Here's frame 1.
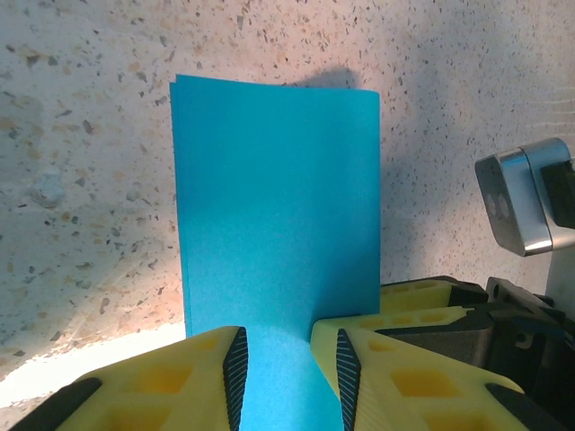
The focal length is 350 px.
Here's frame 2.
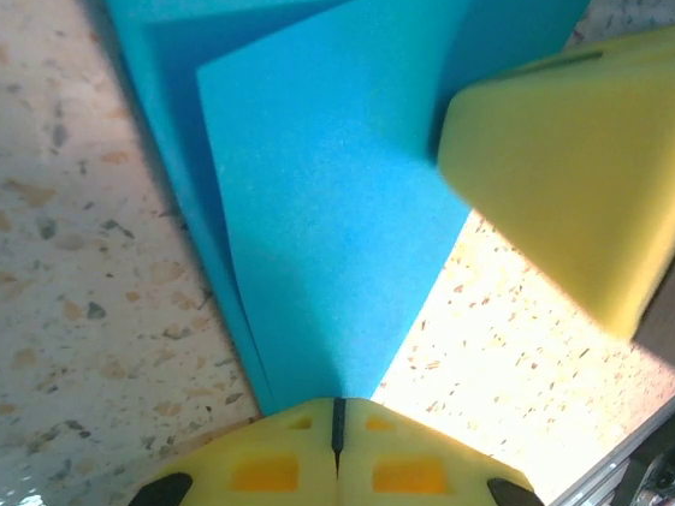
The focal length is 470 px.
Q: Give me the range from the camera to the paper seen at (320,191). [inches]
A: 3
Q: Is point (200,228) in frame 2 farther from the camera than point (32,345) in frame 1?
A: Nope.
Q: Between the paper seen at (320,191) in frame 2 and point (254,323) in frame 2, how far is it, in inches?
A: 1
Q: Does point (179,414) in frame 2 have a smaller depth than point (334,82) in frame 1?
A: Yep.
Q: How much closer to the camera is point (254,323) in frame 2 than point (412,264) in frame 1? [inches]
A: 6
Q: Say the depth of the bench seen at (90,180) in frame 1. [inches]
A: 4
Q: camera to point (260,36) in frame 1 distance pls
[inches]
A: 5
